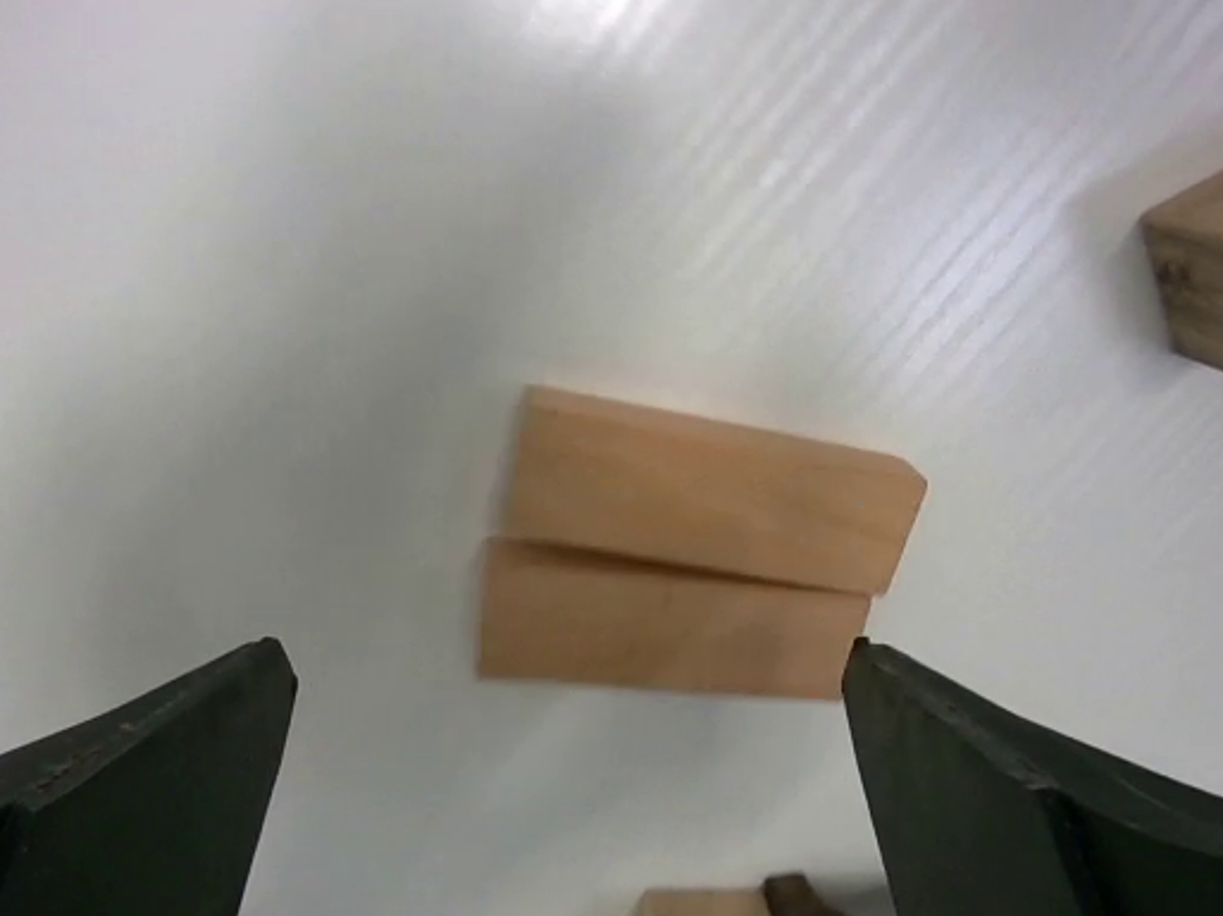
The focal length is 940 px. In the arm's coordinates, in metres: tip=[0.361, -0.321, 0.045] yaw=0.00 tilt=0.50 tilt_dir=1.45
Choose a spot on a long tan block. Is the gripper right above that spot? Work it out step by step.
Long tan block: pixel (625, 480)
Where the gripper would land: (558, 595)
Offset right in the image ≈ 0.013 m
Offset up in the image ≈ 0.022 m
Image right, in the arm's axes = (cos(yaw), sin(yaw)) = (cos(0.00), sin(0.00)) = (1.000, 0.000)
Image up, in the arm's axes = (-sin(yaw), cos(yaw)) = (0.000, 1.000)
Move = offset right * image right + offset up * image up = 0.013 * (1.000, 0.000) + 0.022 * (0.000, 1.000) = (0.013, 0.022) m
Target = tip + move = (0.361, -0.321) + (0.013, 0.022) = (0.374, -0.299) m
Distance to move = sqrt(0.013^2 + 0.022^2) = 0.026 m
Lined up (within 0.02 m)? 0.026 >= 0.02, so no
